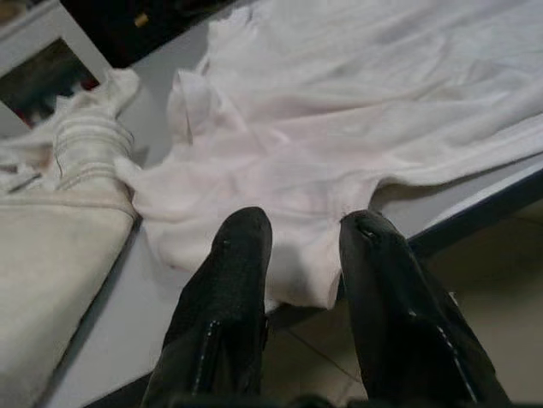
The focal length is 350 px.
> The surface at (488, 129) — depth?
about 14.7 centimetres
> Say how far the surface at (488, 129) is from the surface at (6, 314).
about 22.7 centimetres
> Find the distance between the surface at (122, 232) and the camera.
about 21.3 centimetres
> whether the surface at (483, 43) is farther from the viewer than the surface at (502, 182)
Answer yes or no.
yes
